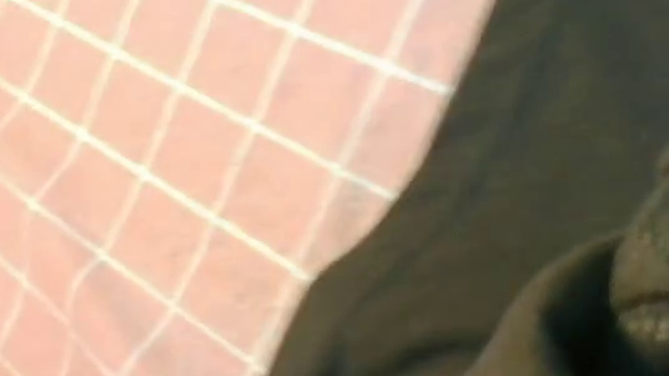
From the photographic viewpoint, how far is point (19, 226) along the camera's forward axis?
0.533 m

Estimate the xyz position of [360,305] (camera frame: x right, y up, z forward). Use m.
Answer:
(0.008, -0.037, 0.360)

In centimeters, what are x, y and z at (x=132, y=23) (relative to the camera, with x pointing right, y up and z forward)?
(-9.0, 7.4, 51.0)

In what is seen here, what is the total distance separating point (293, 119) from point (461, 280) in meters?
0.109

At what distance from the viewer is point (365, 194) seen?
407 millimetres

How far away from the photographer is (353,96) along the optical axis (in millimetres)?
421

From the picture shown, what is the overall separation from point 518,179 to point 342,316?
0.069m

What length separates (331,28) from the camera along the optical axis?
1.426ft

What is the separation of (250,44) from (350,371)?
0.161 meters

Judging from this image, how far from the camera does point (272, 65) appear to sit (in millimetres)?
450

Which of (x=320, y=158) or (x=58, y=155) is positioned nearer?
(x=320, y=158)

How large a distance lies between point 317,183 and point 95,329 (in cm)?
13.0

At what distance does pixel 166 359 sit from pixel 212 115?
0.333 ft

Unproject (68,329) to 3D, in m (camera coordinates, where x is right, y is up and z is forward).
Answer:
(-0.118, -0.063, 0.493)

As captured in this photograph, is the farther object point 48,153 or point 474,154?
point 48,153

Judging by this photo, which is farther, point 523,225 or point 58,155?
point 58,155

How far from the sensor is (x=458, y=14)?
0.400 meters

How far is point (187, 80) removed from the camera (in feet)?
1.571

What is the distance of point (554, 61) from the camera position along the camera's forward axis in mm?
366

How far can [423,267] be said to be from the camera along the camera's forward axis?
368 mm

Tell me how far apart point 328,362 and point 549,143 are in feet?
0.314
